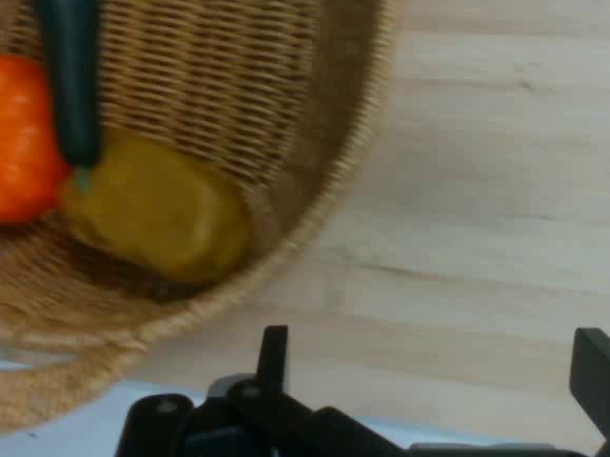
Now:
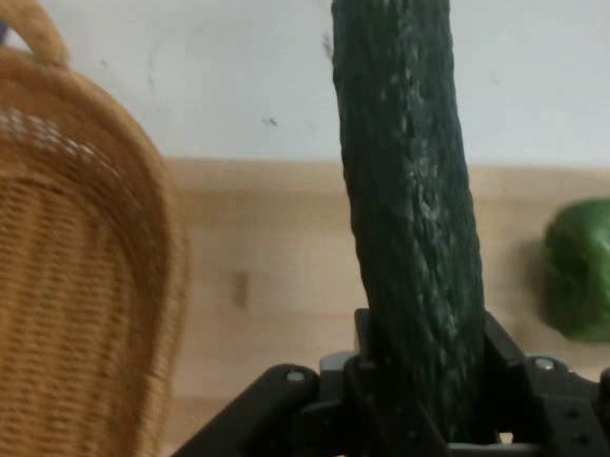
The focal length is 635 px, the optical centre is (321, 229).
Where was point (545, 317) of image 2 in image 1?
out of view
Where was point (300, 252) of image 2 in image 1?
out of view
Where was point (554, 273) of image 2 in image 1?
out of view
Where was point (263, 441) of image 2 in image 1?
on the gripper
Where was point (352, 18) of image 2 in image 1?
out of view
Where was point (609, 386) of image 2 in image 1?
out of view
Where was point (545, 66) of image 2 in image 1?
out of view
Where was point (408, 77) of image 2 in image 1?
out of view
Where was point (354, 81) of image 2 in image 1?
moved
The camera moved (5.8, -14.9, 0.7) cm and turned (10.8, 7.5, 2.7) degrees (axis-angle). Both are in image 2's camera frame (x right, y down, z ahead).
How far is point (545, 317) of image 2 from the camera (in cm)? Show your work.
Match in image 1: out of view, so can't triangulate
Depth by eye: about 33.5 cm
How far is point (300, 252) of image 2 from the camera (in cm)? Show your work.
Match in image 1: out of view, so can't triangulate
Depth by eye: about 35.3 cm
